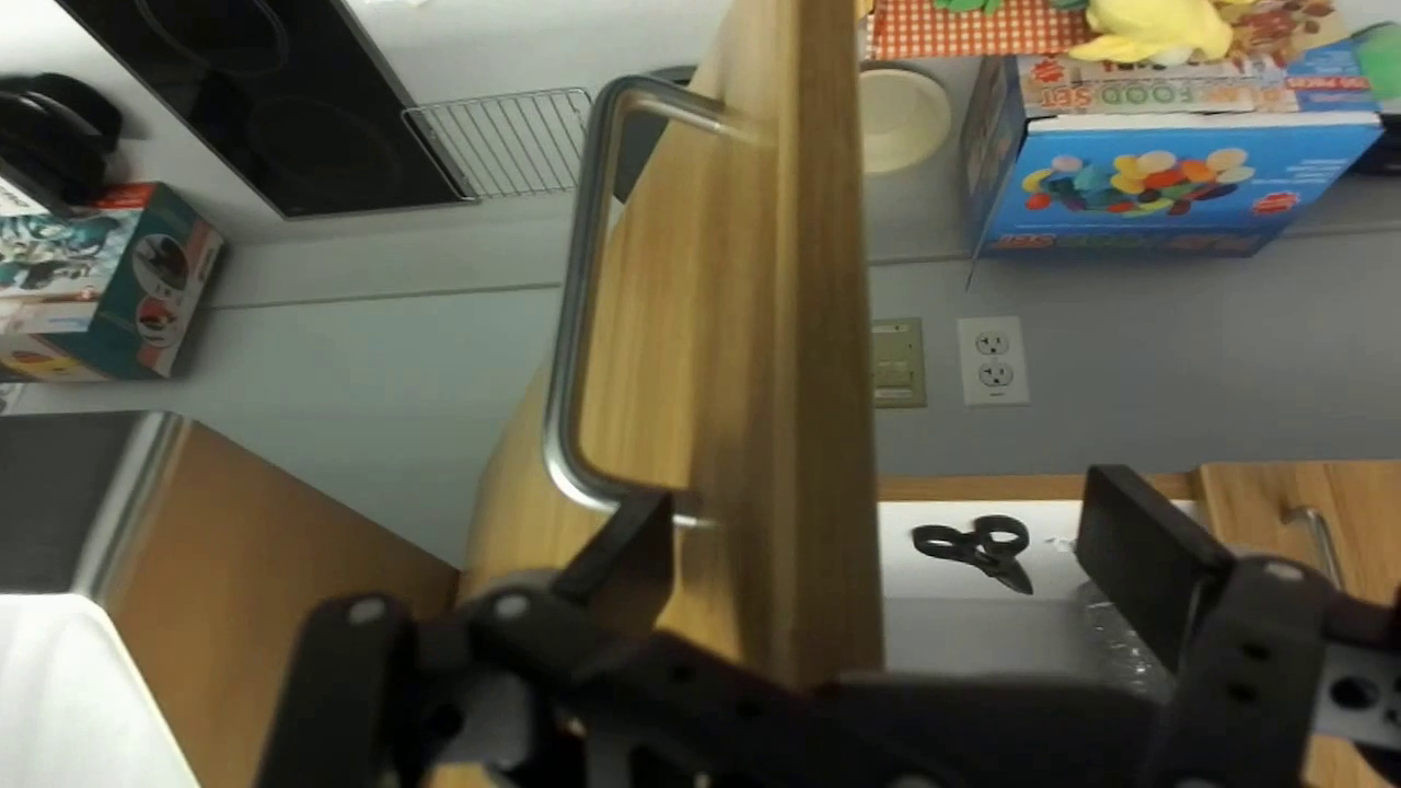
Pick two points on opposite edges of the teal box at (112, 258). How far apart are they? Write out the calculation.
True size ~ 26.1 cm
Edge pixels: (112, 188), (112, 379)
Apparent size = 379 - 188 = 191 px
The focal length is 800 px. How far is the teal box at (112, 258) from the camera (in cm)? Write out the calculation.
Distance from the camera = focal length * true size / apparent size = 800 * 26.1 / 191 = 109.3 cm
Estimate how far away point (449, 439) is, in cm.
102.8
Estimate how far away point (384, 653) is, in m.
0.096
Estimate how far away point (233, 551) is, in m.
0.346
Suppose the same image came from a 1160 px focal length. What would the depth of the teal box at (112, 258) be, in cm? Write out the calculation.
Distance from the camera = focal length * true size / apparent size = 1160 * 26.1 / 191 = 158.5 cm
